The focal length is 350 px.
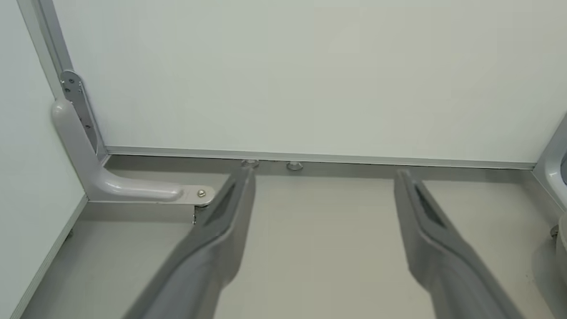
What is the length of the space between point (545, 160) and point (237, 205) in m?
0.89

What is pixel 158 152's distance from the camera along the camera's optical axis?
0.79 m

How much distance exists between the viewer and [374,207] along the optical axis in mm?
773

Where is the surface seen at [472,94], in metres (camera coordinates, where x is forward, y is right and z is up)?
(0.676, 0.382, 0.134)

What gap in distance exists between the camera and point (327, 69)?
0.66 m

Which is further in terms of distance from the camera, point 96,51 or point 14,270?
point 96,51

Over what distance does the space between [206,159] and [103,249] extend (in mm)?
316

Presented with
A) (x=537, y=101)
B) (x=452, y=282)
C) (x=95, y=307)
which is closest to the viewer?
(x=452, y=282)

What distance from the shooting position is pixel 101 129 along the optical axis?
75.8 cm

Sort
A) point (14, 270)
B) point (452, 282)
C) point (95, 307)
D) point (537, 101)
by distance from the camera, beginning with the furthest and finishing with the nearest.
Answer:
1. point (537, 101)
2. point (95, 307)
3. point (14, 270)
4. point (452, 282)

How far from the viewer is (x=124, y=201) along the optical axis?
26.27 inches

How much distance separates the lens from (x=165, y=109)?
72.2 centimetres

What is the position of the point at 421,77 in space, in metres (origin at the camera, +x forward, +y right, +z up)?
(0.661, 0.268, 0.159)

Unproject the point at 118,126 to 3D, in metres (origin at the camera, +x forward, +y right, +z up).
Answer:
(0.752, -0.337, 0.067)

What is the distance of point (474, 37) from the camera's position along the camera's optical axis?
61.0cm

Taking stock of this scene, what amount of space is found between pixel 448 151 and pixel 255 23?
494mm

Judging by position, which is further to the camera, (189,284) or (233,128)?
(233,128)

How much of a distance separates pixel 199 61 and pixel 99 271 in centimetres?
42.0

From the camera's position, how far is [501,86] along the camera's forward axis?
0.66 m

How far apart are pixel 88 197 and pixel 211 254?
2.215 feet

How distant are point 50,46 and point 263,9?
0.37 m

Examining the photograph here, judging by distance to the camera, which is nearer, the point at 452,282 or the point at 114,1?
the point at 452,282

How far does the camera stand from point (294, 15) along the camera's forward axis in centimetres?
60.4
